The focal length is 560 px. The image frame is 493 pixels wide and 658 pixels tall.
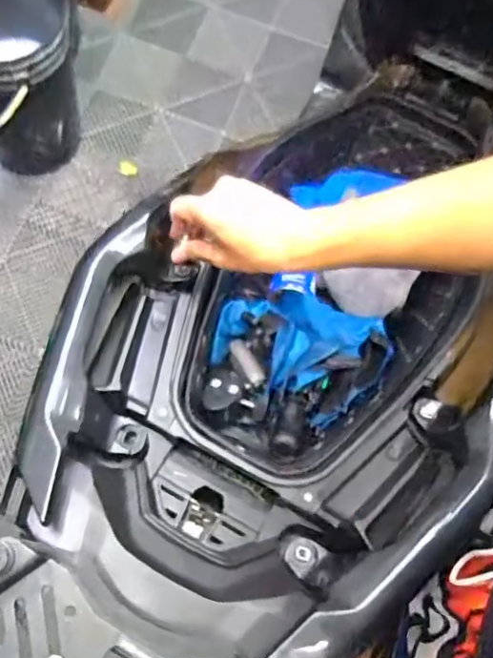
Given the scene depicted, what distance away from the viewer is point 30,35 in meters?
1.549

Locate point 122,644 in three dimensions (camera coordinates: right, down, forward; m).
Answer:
(-0.087, 0.225, 0.357)

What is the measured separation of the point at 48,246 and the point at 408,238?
4.243 feet

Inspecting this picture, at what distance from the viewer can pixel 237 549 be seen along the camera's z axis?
0.482m

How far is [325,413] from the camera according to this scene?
634 millimetres

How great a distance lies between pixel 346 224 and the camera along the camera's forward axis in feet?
1.619

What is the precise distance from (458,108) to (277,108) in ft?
3.027

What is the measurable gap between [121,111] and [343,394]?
4.449 ft

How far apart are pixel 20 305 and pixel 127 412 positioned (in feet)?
3.545

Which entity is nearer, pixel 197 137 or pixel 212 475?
pixel 212 475

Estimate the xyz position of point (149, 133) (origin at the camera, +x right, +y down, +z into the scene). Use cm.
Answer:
(-29.3, -53.6, 173.7)

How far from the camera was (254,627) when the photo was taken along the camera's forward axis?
0.418 metres

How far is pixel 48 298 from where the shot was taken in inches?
58.96

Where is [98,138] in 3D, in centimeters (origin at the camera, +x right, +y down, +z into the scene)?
(-43.0, -51.6, 168.7)

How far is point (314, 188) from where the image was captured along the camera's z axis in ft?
3.047

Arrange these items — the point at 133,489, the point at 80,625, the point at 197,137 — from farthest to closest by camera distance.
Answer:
the point at 197,137 > the point at 133,489 > the point at 80,625

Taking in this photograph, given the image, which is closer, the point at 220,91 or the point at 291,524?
the point at 291,524

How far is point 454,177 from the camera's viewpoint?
458 mm

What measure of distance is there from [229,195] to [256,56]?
151.8cm

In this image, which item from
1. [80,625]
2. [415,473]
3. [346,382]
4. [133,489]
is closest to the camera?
[80,625]

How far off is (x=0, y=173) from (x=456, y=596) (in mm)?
1541

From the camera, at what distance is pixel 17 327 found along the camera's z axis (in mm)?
1445

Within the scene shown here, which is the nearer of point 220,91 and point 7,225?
point 7,225
